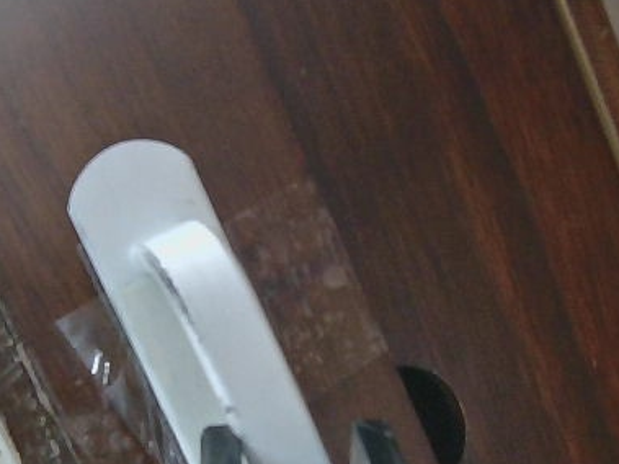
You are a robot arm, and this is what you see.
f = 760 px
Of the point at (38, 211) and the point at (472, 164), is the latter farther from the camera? Yes
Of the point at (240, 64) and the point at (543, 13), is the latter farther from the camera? Yes
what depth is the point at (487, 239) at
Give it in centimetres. About 22.4 cm
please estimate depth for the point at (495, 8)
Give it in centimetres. About 22.7 cm
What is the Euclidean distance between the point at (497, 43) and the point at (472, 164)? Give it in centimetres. About 3.6 cm
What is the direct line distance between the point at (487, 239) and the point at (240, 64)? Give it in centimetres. About 8.6 cm
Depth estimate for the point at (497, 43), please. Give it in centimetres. About 22.7 cm
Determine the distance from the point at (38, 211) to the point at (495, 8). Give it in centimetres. About 14.0 cm
